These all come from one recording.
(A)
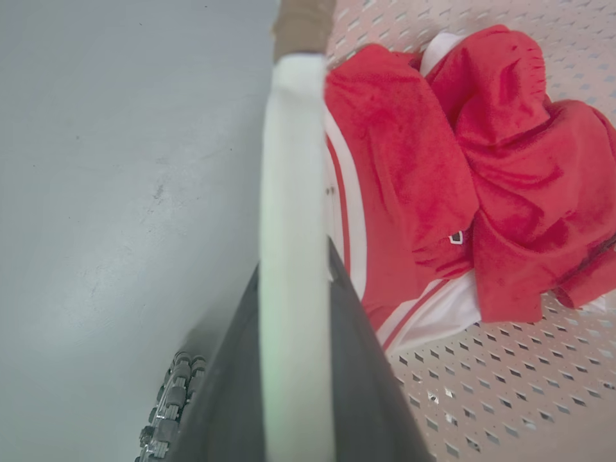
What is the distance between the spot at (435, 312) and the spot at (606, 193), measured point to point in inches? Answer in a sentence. The 3D distance between the spot at (435, 312) and the spot at (606, 193) comes to 6.3 inches.
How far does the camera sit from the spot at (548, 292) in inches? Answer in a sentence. The spot at (548, 292) is at a depth of 10.4 inches.
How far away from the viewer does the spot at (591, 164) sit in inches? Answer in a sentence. The distance from the camera to the spot at (591, 164) is 9.1 inches.
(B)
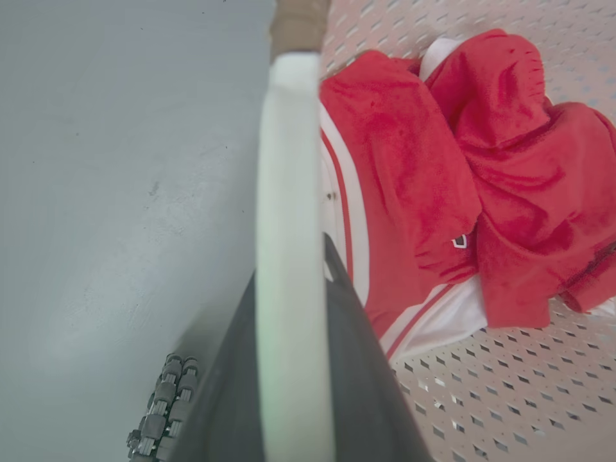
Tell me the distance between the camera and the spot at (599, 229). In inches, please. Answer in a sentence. The distance between the camera and the spot at (599, 229) comes out to 8.8 inches.
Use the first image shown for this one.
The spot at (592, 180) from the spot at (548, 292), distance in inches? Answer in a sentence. The distance separating the spot at (592, 180) and the spot at (548, 292) is roughly 3.8 inches.
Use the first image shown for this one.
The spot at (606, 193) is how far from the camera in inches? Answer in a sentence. The spot at (606, 193) is at a depth of 9.1 inches.
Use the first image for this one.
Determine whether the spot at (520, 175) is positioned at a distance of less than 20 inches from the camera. yes
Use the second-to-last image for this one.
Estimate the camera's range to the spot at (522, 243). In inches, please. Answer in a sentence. Measured from the camera, the spot at (522, 243) is 9.8 inches away.
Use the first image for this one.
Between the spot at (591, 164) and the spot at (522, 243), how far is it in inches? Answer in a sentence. The real-world distance between the spot at (522, 243) and the spot at (591, 164) is approximately 3.1 inches.
